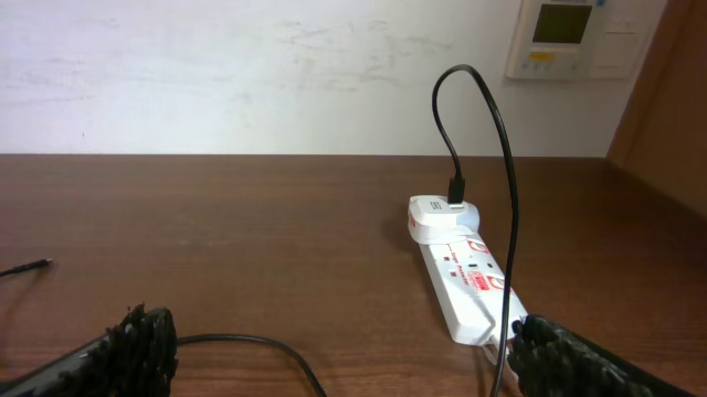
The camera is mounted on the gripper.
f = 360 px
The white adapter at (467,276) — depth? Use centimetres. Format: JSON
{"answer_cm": 33.1}
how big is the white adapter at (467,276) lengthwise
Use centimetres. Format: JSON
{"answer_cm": 15.6}
